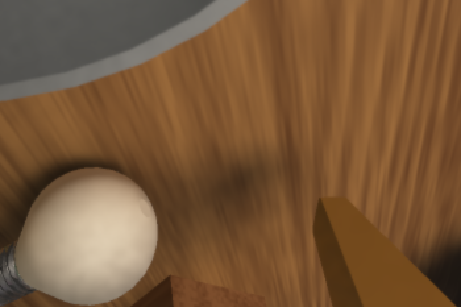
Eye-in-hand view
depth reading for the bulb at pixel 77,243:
5.0 inches
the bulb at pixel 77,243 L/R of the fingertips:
Left
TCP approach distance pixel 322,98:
1.0 inches
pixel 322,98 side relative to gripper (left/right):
Right
